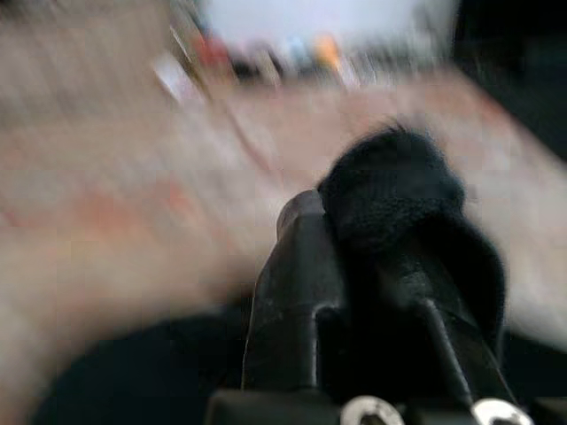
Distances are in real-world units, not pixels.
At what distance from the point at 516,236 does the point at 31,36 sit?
113.0 cm

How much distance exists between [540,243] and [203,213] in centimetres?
37.1

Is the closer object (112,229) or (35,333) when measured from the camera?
(35,333)

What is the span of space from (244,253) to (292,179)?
0.604 feet

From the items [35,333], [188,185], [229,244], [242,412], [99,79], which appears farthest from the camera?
[99,79]

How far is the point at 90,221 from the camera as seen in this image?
46.7cm

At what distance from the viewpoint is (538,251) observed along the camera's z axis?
1.114ft

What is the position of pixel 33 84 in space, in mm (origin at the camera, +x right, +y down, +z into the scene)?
(-559, -276, 789)

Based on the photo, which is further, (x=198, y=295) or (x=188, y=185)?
(x=188, y=185)

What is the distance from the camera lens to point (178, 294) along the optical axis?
1.080 feet

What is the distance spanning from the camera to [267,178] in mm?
532

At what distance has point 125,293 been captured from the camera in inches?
13.26

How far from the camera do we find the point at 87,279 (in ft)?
1.187

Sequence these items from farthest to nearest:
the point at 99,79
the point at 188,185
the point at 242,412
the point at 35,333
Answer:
the point at 99,79
the point at 188,185
the point at 35,333
the point at 242,412

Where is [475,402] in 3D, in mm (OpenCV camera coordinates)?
(33, 34, 63)

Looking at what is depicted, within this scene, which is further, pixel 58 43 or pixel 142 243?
pixel 58 43

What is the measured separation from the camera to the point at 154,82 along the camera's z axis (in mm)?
987

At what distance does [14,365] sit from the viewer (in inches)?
10.88

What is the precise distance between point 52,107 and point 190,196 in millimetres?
536

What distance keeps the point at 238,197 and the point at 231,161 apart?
13.5 centimetres

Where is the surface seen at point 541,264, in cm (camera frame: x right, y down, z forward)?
(23.3, 5.0, 32.3)

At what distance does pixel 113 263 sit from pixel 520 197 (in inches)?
18.67

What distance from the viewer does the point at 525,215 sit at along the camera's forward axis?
395 mm
